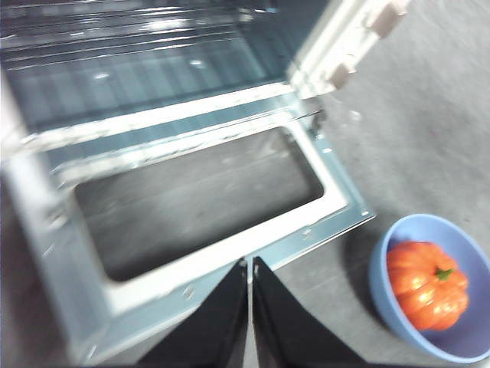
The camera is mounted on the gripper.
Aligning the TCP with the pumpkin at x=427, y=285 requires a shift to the right.
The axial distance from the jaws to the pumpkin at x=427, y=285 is 6.3 inches.
